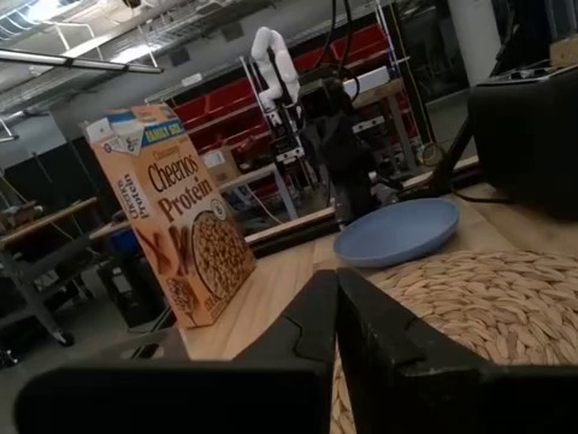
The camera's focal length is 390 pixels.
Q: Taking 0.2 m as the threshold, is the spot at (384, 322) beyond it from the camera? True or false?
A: False.
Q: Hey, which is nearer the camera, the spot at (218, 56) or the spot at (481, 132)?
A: The spot at (481, 132), by the look of it.
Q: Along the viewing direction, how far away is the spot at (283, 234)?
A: 0.85 m, roughly.
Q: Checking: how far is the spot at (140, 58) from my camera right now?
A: About 4.94 m.
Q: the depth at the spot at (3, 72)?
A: About 4.73 m from the camera.
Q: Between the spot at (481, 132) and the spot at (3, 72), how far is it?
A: Best guess: 5.74 m.
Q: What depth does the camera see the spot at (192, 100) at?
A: I'd say 4.83 m.
